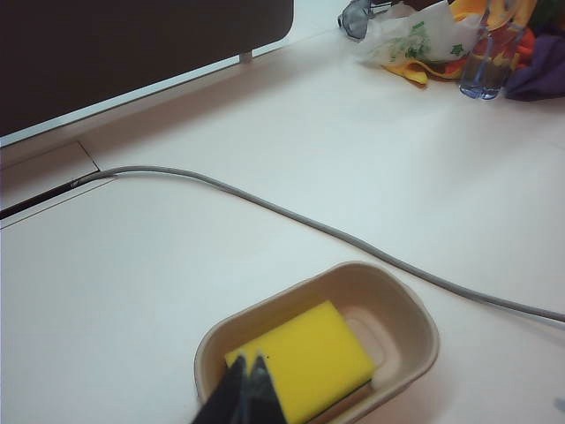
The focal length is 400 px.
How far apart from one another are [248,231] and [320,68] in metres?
0.391

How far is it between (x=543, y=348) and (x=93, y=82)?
63.1cm

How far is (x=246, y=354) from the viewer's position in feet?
1.068

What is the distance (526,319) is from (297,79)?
495mm

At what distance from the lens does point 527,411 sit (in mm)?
331

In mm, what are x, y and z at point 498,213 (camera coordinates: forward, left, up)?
(481, -251, 1)

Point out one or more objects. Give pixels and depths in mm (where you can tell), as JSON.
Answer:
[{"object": "clear bottle", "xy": [480, 63]}, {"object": "box", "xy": [415, 311], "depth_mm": 342}, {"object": "sponge", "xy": [305, 357], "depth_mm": 324}]

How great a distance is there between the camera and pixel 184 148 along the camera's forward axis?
0.557 m

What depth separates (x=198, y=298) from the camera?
0.398m

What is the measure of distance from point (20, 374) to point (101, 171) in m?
0.256

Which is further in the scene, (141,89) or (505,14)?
(141,89)

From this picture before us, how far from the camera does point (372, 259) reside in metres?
0.434

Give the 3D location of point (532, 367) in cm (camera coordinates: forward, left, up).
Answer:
(35.7, -21.8, -13.7)

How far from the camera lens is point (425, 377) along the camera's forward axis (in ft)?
1.146

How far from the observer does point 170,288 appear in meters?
0.406

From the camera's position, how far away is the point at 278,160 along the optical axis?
543 mm

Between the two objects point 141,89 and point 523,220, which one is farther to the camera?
point 141,89
